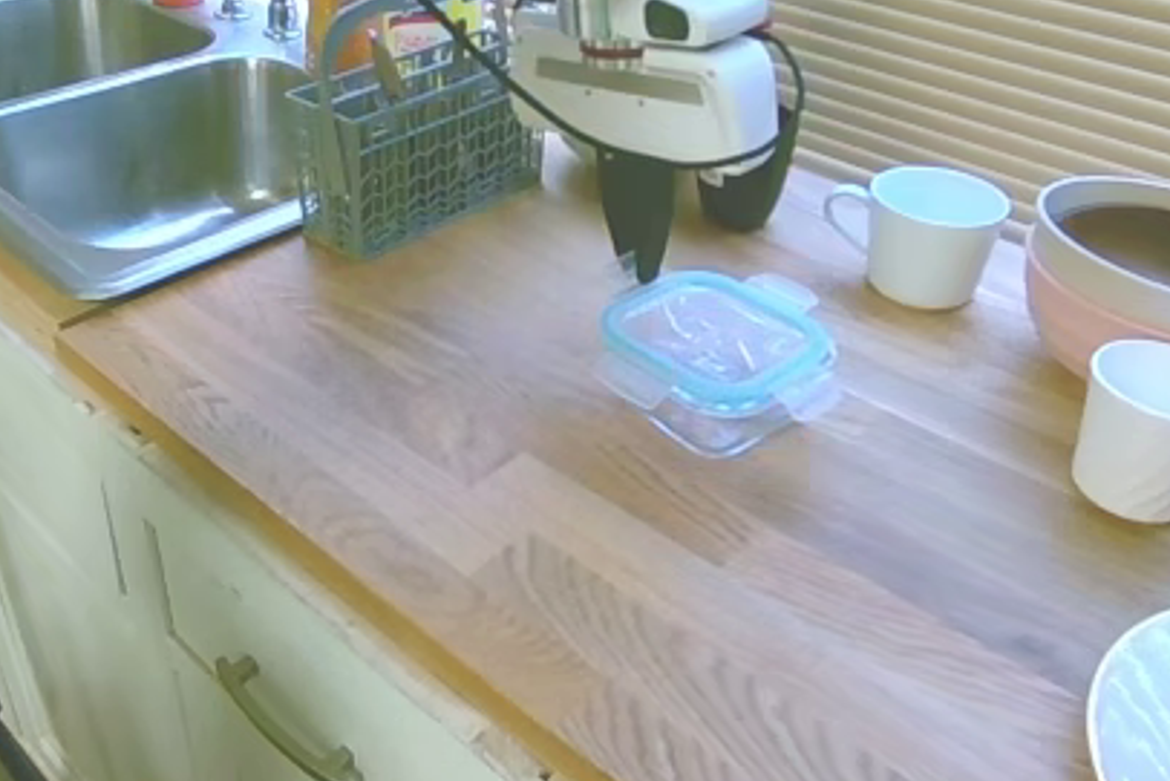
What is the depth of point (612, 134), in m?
0.725
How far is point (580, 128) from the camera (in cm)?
74.7
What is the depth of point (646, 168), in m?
0.723
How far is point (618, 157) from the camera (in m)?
0.739
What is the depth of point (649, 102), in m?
0.690
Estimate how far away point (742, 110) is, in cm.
63.9
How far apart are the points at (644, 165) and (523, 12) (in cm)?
14.1
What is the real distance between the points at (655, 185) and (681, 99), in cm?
7.5
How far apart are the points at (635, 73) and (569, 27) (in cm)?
5.0
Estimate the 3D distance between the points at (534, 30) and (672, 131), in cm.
12.7
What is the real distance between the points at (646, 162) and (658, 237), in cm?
5.9
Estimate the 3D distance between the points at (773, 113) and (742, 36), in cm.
4.9
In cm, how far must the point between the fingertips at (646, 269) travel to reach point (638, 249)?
2.4
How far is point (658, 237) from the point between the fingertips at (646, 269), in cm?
3.0
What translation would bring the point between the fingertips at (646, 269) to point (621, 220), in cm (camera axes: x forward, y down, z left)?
-1.5, -3.3, 2.0
